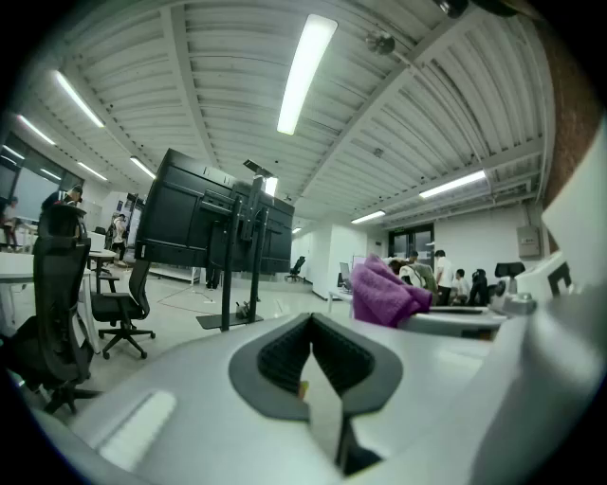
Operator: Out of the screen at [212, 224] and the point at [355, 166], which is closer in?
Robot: the screen at [212, 224]
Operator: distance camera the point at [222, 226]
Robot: 0.86 metres
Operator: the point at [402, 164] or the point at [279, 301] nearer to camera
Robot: the point at [402, 164]
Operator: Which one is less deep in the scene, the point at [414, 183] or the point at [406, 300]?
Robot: the point at [406, 300]
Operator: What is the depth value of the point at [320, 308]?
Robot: 3.33 metres
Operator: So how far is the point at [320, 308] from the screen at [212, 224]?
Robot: 3.20 metres
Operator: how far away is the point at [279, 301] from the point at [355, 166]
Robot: 3.47 metres
